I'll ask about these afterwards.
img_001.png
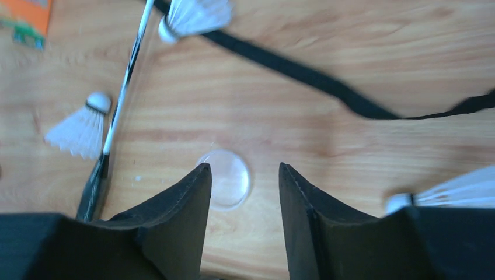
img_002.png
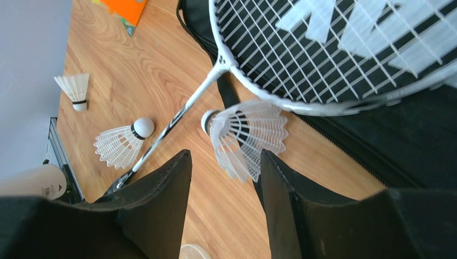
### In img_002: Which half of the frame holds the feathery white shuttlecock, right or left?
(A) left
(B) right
(A) left

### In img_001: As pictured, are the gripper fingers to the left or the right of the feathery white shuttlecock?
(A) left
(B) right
(B) right

